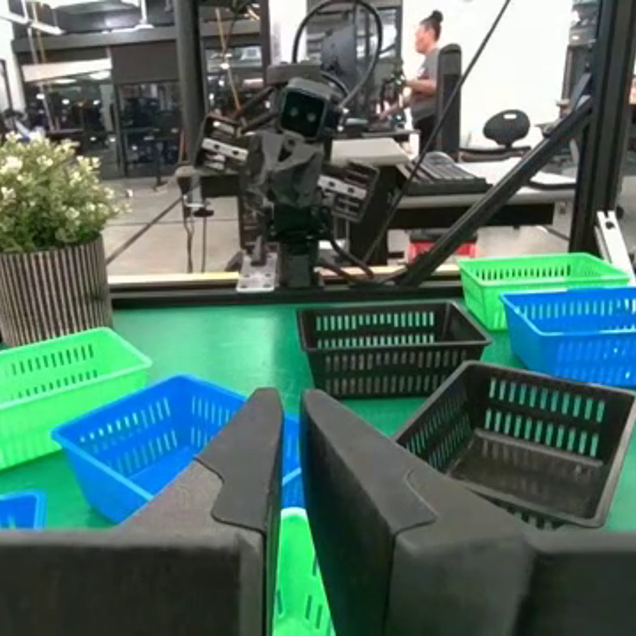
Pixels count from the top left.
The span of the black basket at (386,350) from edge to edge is 5.5 inches.
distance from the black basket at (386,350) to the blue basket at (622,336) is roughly 7.5 inches
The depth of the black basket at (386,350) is 18.0 inches.
